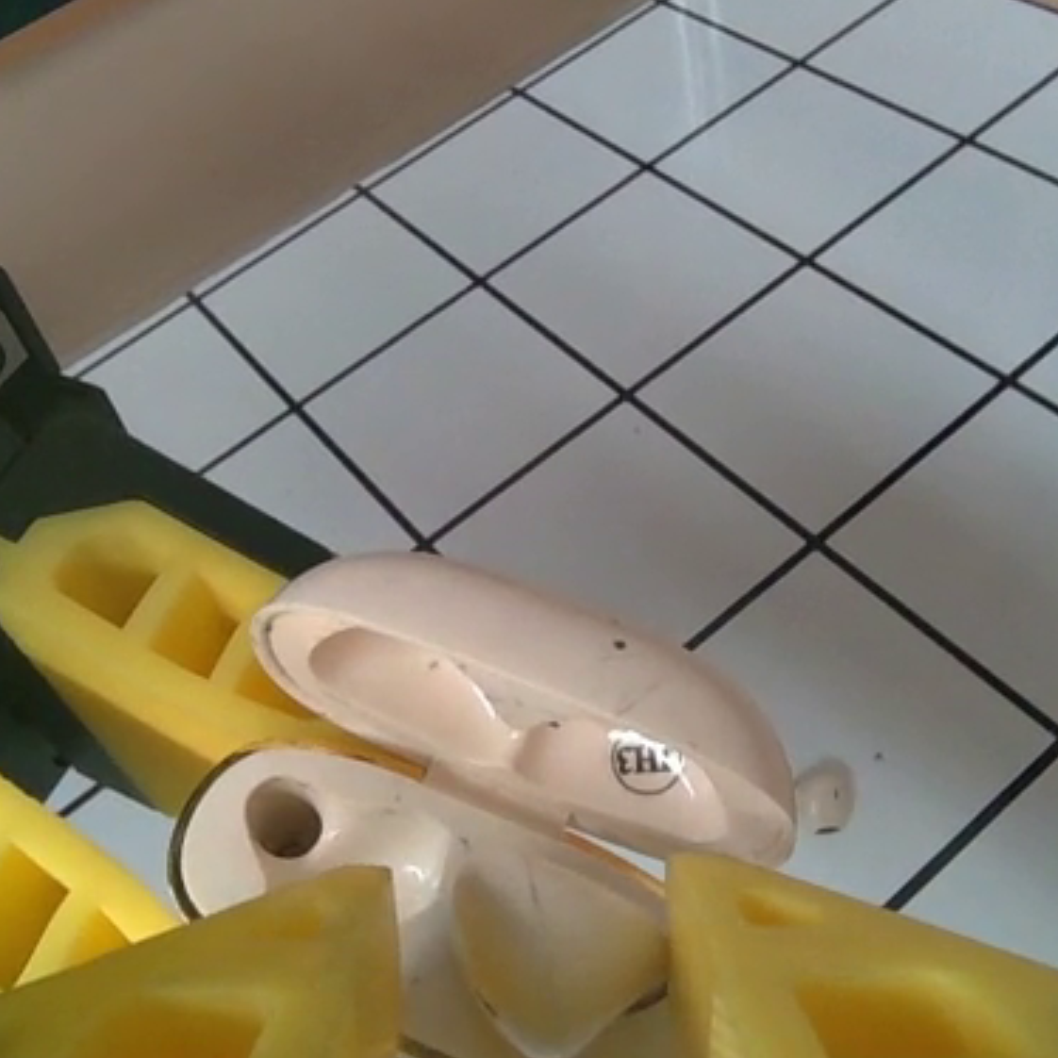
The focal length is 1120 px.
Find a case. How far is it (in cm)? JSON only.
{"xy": [547, 734], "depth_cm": 10.9}
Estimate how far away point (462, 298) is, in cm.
49.7
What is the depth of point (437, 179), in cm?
55.2
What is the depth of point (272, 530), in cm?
13.1
